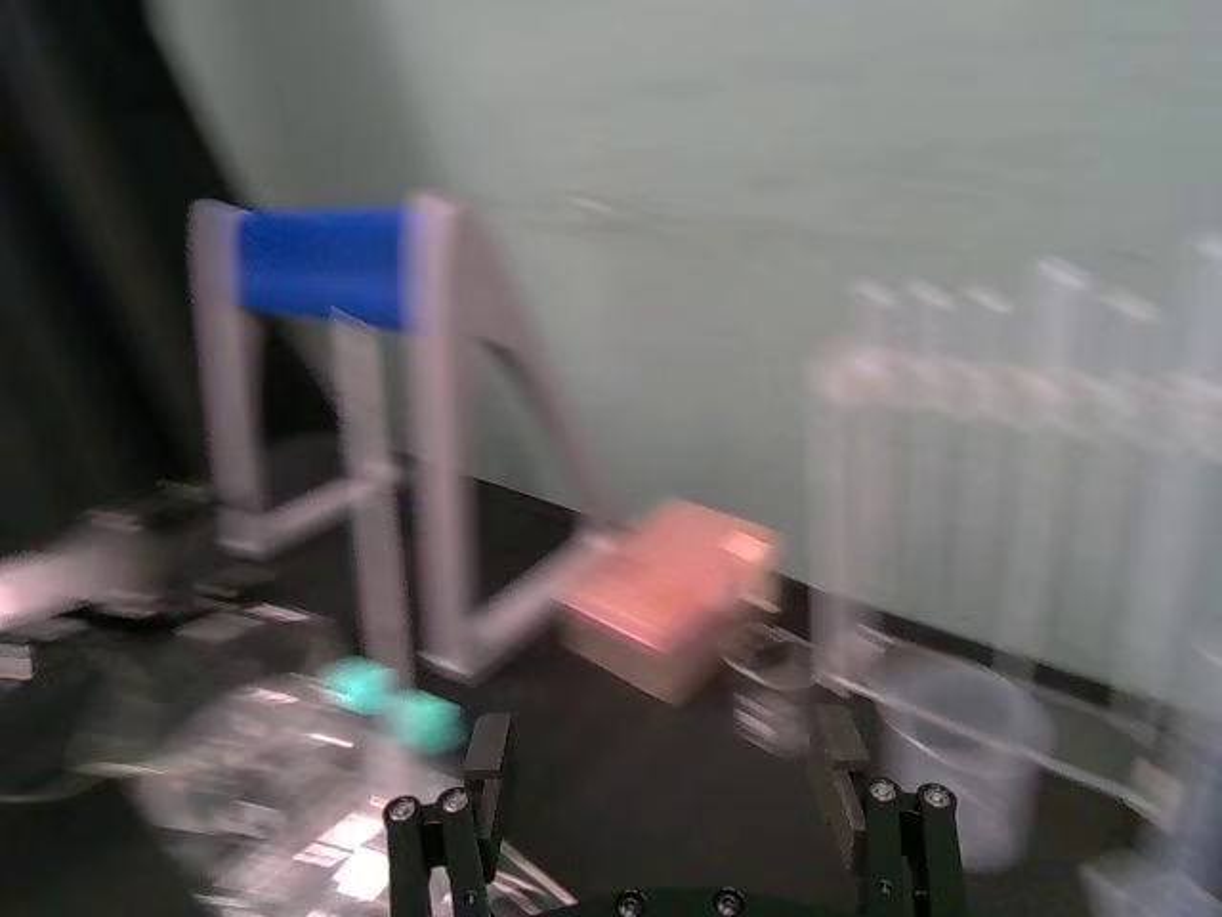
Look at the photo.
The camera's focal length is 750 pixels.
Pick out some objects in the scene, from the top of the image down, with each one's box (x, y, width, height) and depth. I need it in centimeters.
- white and blue stand: [189, 195, 420, 491], 39.7 cm
- clear test tube: [897, 281, 60, 344], 67.4 cm
- clear test tube: [949, 288, 63, 344], 66.5 cm
- pink cardboard box: [561, 501, 218, 202], 41.8 cm
- clear plastic cup: [724, 621, 89, 136], 38.8 cm
- clear plastic cup: [880, 659, 174, 212], 29.1 cm

